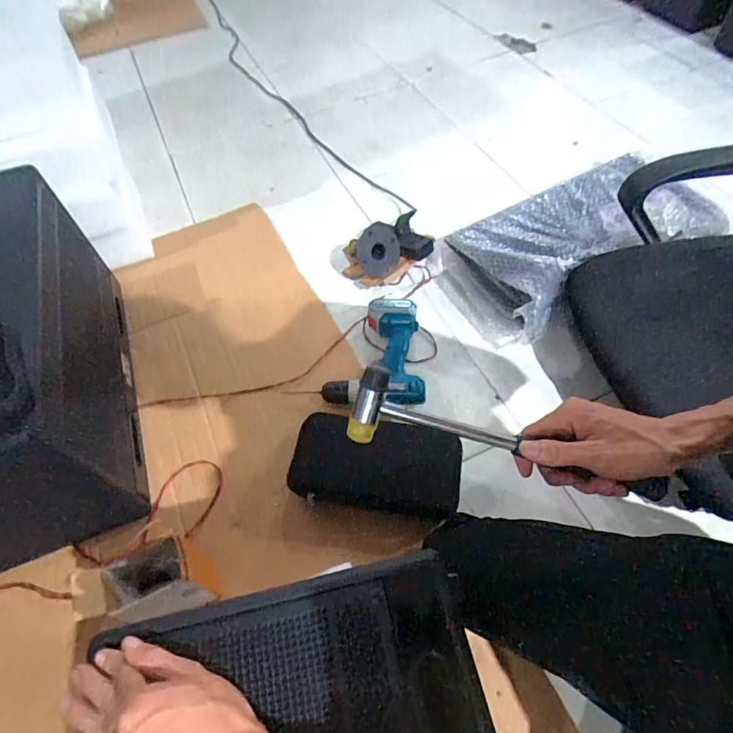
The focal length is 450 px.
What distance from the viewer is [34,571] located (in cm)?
67.9

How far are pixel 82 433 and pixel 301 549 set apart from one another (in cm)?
38.1

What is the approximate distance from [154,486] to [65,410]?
0.179 m

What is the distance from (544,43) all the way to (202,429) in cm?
165.2

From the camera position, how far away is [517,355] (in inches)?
33.63

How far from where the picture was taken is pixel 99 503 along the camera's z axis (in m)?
0.699

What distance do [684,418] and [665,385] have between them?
1.843 ft

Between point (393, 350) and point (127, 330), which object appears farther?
point (127, 330)

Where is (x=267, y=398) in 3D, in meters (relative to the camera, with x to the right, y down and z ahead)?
(-0.181, 0.059, 0.827)

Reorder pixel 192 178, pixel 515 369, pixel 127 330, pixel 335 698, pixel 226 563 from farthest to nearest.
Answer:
pixel 192 178
pixel 127 330
pixel 515 369
pixel 226 563
pixel 335 698

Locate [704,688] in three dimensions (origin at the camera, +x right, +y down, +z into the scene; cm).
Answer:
(32.6, 31.0, 43.4)

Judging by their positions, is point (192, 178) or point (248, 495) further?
point (192, 178)

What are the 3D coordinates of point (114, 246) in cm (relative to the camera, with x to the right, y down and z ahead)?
(-55.8, -26.6, 100.0)

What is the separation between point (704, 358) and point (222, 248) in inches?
39.16

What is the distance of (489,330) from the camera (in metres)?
0.871

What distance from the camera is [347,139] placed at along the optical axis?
1233 mm

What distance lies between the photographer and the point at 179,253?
3.321ft

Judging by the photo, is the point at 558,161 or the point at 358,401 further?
the point at 558,161

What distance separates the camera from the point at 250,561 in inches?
26.69

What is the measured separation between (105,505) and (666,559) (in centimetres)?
76.2

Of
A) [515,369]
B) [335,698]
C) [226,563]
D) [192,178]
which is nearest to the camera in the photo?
[335,698]

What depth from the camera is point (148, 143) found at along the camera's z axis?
1.239 meters

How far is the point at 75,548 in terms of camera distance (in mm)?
703
